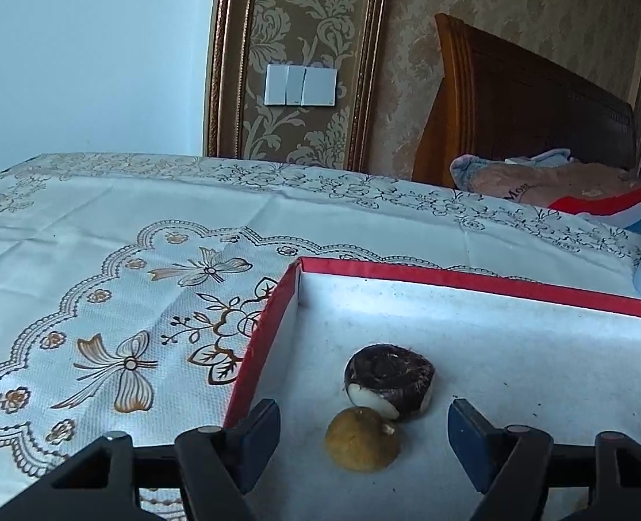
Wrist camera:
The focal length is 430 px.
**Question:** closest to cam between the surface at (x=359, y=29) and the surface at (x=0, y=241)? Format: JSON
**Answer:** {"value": "surface at (x=0, y=241)"}

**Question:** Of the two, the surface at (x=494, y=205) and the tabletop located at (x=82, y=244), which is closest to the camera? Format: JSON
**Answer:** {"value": "tabletop located at (x=82, y=244)"}

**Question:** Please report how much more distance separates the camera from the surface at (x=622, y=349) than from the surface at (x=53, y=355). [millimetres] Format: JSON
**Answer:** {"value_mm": 39}

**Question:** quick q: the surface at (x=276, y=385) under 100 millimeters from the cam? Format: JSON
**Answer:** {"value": false}

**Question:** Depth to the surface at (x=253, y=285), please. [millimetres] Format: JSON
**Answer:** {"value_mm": 303}

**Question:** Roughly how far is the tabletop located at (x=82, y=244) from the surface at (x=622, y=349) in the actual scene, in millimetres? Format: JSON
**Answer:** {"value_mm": 446}

